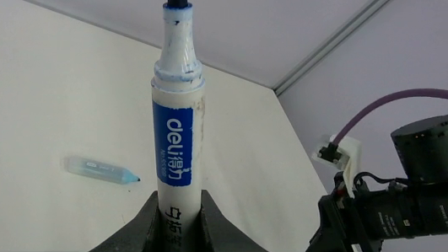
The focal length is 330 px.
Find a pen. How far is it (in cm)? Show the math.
Pixel: (179, 81)
Edge pixels: (154, 138), (202, 138)
Span in pixels = 202 - 154 = 48 px
Actual span ~ 1.4 cm
Depth = focal length * actual span / span in pixels = 330 * 1.4 / 48 = 9.6 cm
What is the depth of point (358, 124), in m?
0.842
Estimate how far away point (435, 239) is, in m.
0.693
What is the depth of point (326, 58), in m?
0.923
